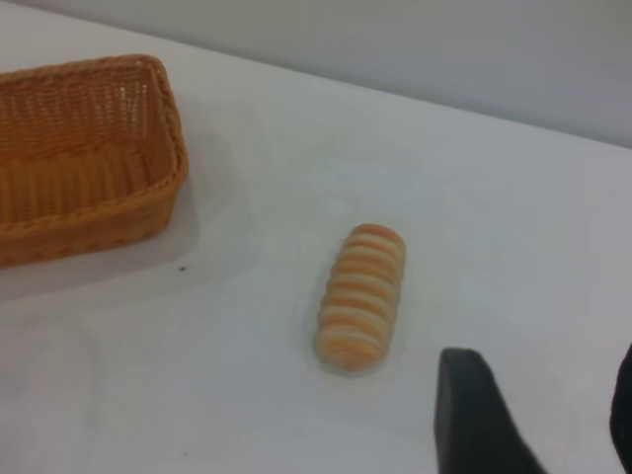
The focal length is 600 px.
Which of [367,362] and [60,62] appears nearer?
[367,362]

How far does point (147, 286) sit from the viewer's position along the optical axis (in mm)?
545

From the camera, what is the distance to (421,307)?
550 millimetres

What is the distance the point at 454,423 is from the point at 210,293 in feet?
1.52

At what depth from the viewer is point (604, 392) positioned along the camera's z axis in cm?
50.8

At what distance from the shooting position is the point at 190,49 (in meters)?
0.78

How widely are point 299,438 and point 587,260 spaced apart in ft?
1.11

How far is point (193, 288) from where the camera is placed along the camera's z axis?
1.793 ft

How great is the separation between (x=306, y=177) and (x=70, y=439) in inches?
13.42

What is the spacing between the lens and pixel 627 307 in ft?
1.85

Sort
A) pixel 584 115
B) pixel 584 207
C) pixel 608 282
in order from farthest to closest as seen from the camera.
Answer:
pixel 584 115, pixel 584 207, pixel 608 282

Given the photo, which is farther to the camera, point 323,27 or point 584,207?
point 323,27

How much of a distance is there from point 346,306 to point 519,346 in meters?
0.16

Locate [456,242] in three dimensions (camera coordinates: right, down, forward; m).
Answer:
(0.146, 0.000, 0.603)

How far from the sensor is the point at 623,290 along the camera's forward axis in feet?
1.90

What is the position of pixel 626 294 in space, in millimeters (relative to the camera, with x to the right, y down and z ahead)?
(299, 50, 575)

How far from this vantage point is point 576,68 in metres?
0.67

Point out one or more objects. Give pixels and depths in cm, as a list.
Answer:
- bread [362,297]: 50.5 cm
- basket [89,223]: 49.9 cm
